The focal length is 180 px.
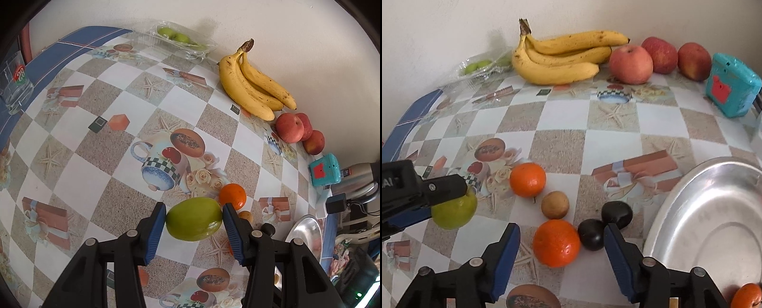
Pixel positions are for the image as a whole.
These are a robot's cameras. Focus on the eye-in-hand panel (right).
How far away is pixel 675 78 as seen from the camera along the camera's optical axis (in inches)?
11.14

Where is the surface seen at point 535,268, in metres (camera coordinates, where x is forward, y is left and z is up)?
(0.136, 0.032, -0.101)

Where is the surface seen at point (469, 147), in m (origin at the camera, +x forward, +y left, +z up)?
(0.247, 0.154, 0.014)

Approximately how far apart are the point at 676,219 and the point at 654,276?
0.090 m

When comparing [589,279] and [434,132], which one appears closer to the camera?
[589,279]

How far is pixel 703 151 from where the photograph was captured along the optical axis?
17.9 centimetres

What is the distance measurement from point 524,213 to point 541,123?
0.123 m

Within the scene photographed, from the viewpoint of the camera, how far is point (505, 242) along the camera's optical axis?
8.4 centimetres

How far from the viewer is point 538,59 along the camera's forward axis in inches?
12.26

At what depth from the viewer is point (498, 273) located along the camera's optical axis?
65 millimetres

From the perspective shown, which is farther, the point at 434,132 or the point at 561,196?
the point at 434,132

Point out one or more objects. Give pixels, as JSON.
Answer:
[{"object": "steel bowl", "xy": [722, 229]}]

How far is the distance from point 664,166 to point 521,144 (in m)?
0.172

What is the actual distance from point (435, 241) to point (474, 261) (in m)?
0.168

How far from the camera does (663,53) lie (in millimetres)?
256

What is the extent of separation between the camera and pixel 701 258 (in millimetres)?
114

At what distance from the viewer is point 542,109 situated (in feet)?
0.850
